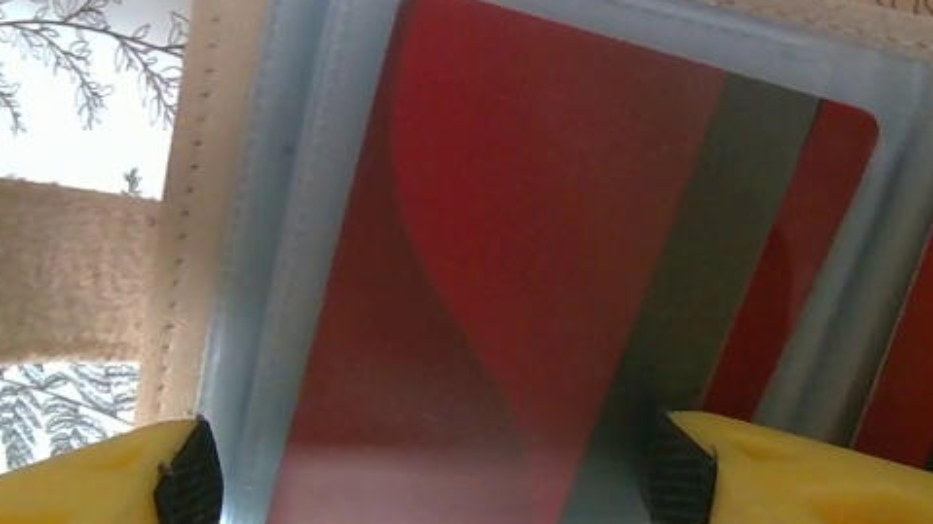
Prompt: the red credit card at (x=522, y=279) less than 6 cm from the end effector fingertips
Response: yes

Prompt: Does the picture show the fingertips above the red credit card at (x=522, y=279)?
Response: no

